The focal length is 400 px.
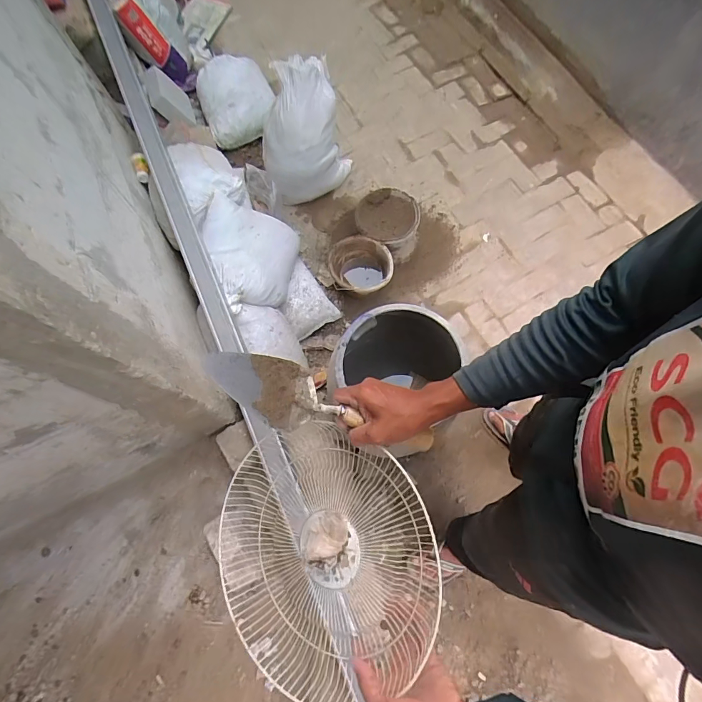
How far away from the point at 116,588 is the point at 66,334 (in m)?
0.978

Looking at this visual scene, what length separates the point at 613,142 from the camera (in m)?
1.589

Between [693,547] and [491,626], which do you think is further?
[491,626]

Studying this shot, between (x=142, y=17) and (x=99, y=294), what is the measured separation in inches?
70.93

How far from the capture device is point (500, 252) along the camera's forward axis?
155.5cm

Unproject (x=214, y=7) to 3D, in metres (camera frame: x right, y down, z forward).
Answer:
(-0.696, -1.756, 2.056)

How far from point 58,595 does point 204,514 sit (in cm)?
45.6

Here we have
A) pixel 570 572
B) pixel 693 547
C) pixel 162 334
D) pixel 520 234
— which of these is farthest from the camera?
pixel 520 234

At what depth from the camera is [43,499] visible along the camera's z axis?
110.3 centimetres

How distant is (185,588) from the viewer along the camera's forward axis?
1198mm

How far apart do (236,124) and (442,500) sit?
178.4 cm

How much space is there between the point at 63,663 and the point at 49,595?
0.605 ft

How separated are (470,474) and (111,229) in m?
1.260

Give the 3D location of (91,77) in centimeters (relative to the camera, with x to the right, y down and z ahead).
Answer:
(-96.0, -101.0, 148.6)

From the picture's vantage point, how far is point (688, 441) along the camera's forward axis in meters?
0.243

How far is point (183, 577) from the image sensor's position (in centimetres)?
121.0

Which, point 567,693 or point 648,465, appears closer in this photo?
point 648,465

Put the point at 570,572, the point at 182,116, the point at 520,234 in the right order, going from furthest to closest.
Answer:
the point at 182,116 > the point at 520,234 > the point at 570,572

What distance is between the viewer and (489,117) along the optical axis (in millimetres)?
1765

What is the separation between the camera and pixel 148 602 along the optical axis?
1179 mm

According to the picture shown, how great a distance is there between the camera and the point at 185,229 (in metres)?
1.321

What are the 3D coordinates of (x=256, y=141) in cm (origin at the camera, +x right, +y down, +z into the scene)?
(-42.2, -93.1, 179.0)

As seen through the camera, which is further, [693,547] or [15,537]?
[15,537]
